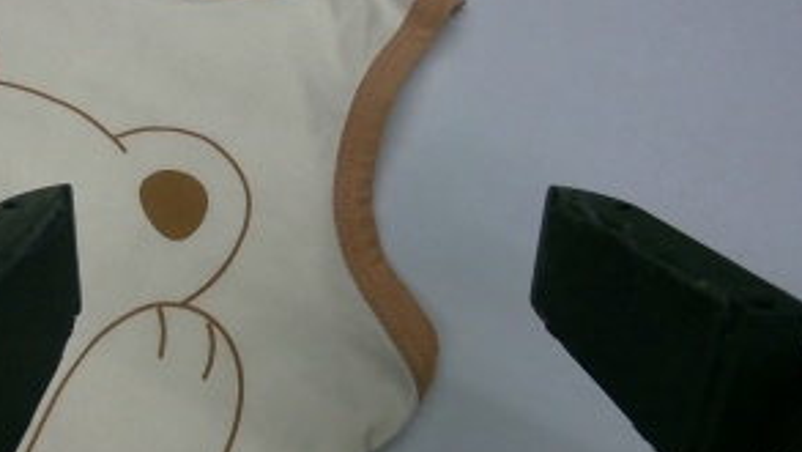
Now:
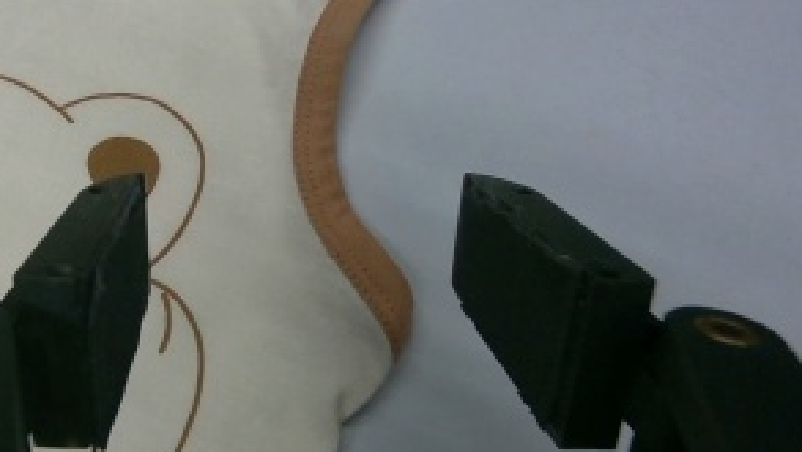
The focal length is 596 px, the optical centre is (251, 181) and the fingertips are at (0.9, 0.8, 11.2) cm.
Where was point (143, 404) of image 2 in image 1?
[186, 425]
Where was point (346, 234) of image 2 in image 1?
[380, 281]
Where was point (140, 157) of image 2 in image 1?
[189, 192]
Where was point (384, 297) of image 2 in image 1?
[413, 343]
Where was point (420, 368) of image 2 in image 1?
[443, 410]
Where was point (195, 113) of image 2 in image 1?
[243, 154]
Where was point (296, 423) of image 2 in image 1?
out of view
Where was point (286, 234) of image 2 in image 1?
[324, 277]
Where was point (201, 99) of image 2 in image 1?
[248, 141]
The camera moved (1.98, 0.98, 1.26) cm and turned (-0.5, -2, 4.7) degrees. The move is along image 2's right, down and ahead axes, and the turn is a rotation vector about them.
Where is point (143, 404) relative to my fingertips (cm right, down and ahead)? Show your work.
Match in image 1: (186, 425)
Lens distortion: small
Without the rotation = (186, 425) rotated by (0.5, 2, -4.7) degrees = (227, 422)
Shift in x = 227 - 143 = 84 px
Pixels from centre = 227 - 251 = -24 px
Depth = (focal length * move right - pixels from centre * move ahead) / shift = (596 * 1.98 - (-24) * 1.26) / 84 = (1180.08 - (-30.24)) / 84 = 1210.32 / 84 = 14.4 cm
Right of the camera = (x - centre x) * depth / focal length = (143 - 251) * 14.4 / 596 = -2.6 cm
Down from the camera = (y - centre y) * depth / focal length = (404 - 181) * 14.4 / 596 = 5.4 cm
Offset = (right, down, depth) - fingertips = (-2.6, 5.4, 14.4) - (0.9, 0.8, 11.2) = (-3.5, 4.6, 3.2) cm
Is that point where the fingertips would close? no
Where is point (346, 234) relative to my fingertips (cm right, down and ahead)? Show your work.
Match in image 1: (380, 281)
Lens distortion: small
Without the rotation = (380, 281) rotated by (0.5, 2, -4.7) degrees = (409, 265)
Shift in x = 409 - 346 = 63 px
Pixels from centre = 409 - 251 = 158 px
Depth = (focal length * move right - pixels from centre * move ahead) / shift = (596 * 1.98 - 158 * 1.26) / 63 = (1180.08 - 199.08) / 63 = 981 / 63 = 15.6 cm
Right of the camera = (x - centre x) * depth / focal length = (346 - 251) * 15.6 / 596 = 2.5 cm
Down from the camera = (y - centre y) * depth / focal length = (234 - 181) * 15.6 / 596 = 1.4 cm
Offset = (right, down, depth) - fingertips = (2.5, 1.4, 15.6) - (0.9, 0.8, 11.2) = (1.6, 0.6, 4.4) cm
Is that point where the fingertips would close? no
